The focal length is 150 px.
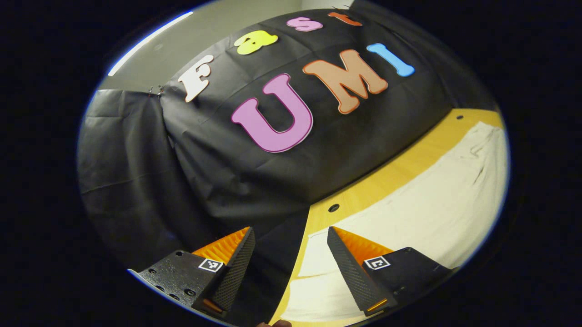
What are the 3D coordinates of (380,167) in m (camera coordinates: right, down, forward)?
(0.438, 0.004, 0.611)

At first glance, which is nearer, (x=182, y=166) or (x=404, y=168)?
(x=404, y=168)

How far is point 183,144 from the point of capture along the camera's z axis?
0.60m

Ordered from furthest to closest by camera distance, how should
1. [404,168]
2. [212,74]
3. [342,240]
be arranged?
[212,74], [404,168], [342,240]

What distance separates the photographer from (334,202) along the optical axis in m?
0.62

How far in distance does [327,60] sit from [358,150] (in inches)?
18.74

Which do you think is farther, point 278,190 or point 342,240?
point 278,190

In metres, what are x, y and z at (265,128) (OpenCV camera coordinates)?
(-0.099, -0.175, 0.559)

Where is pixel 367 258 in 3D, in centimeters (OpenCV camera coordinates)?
(5.6, 7.6, 7.5)

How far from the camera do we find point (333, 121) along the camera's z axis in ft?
1.71

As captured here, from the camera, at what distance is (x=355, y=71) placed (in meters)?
0.45

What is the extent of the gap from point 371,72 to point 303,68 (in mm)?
302

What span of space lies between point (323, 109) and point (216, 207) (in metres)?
0.71

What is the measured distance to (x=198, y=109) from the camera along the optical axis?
56.8 centimetres

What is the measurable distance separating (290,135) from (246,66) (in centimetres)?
45.4

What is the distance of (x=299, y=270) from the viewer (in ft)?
1.04

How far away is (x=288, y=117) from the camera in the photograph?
530mm

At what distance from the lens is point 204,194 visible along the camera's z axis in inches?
24.77

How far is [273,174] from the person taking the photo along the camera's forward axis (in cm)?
62.0

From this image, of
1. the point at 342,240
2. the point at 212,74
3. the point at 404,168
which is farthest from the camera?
the point at 212,74

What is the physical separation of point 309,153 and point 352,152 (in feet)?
0.59

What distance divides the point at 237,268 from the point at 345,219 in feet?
1.49

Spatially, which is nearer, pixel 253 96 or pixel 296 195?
pixel 253 96
